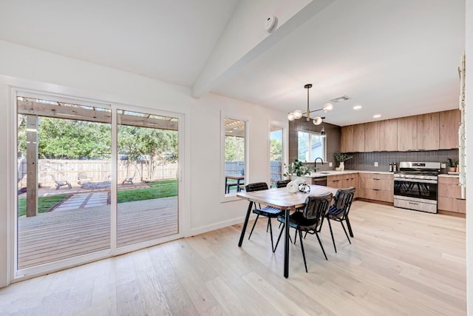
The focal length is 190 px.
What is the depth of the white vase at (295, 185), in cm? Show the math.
Edge pixels: (288, 191), (303, 178)
Physical size ≈ 30.1 cm
Size in pixels = √((303 - 288)² + (191 - 178)²) = 20 px
Depth = focal length × physical size / size in pixels = 190 × 30.1 / 20 = 285.9 cm
